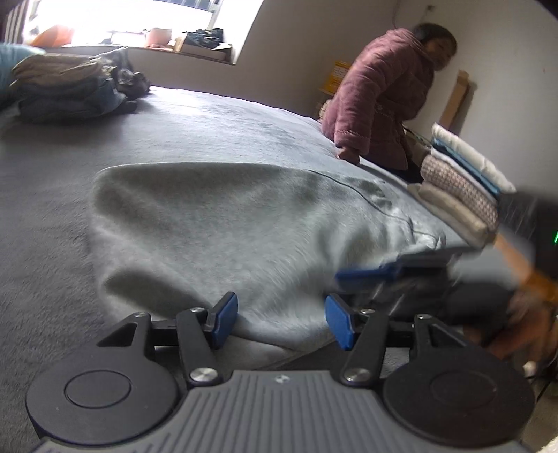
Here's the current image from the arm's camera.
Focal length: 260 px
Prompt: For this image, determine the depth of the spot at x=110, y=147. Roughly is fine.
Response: 29 cm.

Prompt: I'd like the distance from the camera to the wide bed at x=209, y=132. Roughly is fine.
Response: 46 cm.

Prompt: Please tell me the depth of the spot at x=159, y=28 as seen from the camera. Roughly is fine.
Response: 125 cm.

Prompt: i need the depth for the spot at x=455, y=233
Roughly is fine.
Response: 59 cm.

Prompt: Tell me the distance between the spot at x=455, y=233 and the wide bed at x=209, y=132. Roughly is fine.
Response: 65 cm.

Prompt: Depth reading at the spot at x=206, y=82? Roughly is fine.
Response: 141 cm.

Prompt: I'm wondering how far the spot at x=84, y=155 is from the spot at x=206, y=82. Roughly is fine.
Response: 146 cm.

